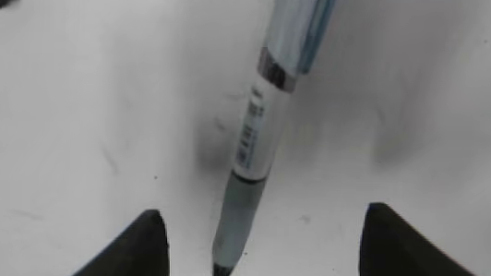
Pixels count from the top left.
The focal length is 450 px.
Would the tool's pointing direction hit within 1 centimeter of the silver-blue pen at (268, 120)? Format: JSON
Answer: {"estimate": false}
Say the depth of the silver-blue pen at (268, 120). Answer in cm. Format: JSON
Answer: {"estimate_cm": 13}
